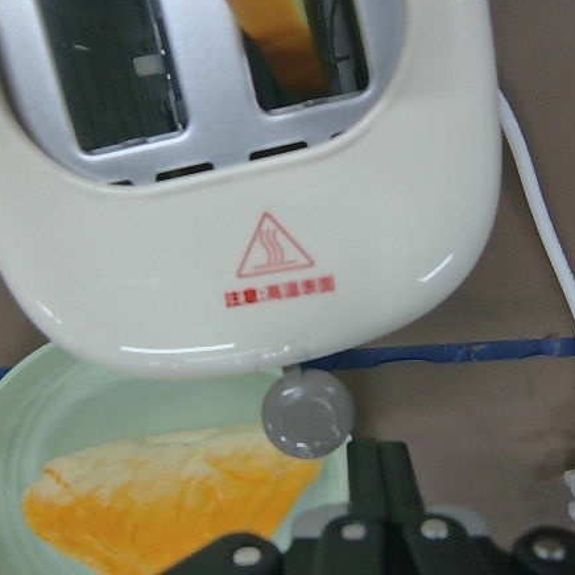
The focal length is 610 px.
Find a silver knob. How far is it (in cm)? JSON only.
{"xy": [305, 418], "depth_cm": 16.0}
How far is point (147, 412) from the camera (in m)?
0.300
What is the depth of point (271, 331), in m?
0.143
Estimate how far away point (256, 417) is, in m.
0.300
